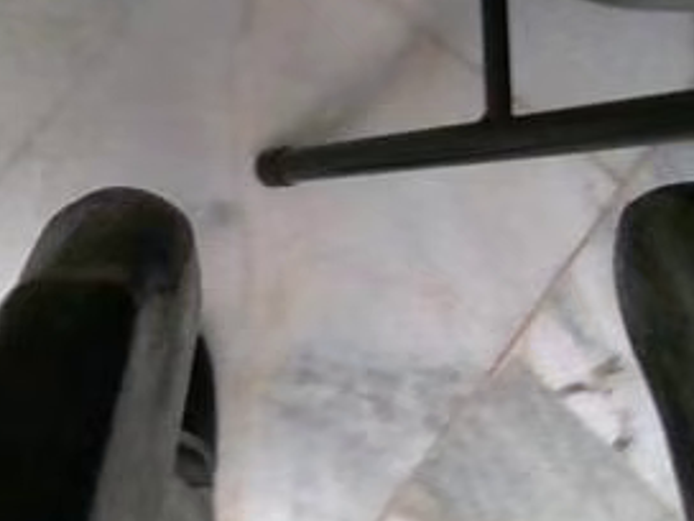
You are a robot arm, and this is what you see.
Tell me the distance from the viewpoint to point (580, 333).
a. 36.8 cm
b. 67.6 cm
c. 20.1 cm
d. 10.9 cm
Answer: b.
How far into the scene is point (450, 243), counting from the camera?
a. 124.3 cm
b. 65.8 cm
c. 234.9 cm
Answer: b.
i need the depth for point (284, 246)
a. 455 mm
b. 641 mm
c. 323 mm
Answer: b.
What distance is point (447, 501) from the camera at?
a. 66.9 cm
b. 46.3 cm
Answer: a.
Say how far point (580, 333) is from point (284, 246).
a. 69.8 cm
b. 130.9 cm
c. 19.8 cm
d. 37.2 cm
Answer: c.
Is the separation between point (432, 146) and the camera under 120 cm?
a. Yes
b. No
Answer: a.
